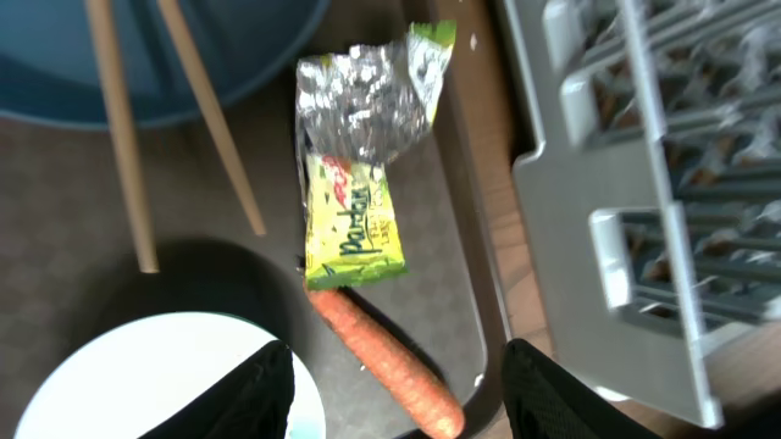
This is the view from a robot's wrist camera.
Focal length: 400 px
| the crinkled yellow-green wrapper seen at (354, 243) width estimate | 0.051 m |
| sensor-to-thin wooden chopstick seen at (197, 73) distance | 0.158 m |
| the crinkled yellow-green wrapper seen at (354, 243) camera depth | 0.220 m |
